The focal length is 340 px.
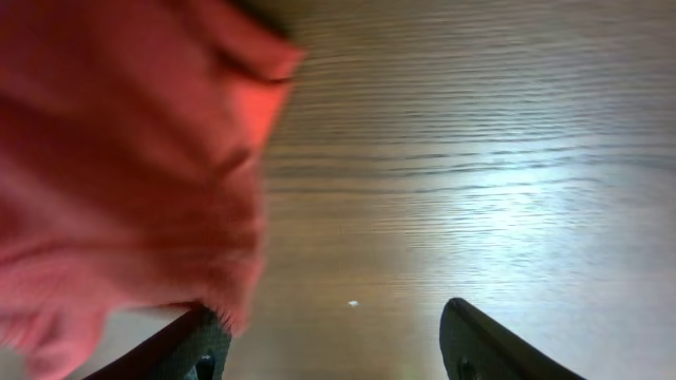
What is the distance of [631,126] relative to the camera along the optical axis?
0.491 feet

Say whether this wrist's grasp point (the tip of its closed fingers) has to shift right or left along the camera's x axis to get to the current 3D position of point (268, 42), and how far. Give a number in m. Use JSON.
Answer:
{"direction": "left", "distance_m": 0.026}

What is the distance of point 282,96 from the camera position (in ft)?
0.490

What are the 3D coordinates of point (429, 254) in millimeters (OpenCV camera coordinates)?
(55, 38, 200)

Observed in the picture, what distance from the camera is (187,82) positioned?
0.455 feet

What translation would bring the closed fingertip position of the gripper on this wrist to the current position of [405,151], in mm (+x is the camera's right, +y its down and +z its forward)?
(33, -53, 67)

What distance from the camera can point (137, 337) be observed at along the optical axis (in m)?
0.258

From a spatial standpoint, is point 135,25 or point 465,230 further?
point 465,230

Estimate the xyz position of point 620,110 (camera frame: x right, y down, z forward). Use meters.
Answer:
(0.123, -0.034, 0.146)

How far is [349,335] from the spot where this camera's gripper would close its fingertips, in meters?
0.173

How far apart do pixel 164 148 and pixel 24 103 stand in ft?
0.192

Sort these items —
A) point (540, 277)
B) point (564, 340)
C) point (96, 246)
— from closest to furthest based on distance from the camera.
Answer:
point (96, 246)
point (540, 277)
point (564, 340)

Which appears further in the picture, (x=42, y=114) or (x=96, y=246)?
(x=96, y=246)

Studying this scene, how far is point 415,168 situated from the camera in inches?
6.59

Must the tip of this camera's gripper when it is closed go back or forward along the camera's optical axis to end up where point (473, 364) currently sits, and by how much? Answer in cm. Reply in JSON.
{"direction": "back", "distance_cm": 1.8}

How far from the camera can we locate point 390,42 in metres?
0.135

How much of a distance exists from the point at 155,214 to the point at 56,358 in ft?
0.505

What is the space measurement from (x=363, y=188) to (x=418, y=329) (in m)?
0.130

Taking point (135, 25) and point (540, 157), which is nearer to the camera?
point (135, 25)

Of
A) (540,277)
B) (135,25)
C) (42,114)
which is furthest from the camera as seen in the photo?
(540,277)

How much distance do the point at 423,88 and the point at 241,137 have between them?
8.3 cm

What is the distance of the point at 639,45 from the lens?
0.429 feet

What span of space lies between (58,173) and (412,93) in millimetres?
169

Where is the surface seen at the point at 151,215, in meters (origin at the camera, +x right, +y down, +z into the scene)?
(-0.095, 0.014, 0.177)

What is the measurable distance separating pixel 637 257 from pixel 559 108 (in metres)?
0.116

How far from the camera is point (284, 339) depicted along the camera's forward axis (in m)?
0.260

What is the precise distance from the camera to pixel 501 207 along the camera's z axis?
0.585 feet
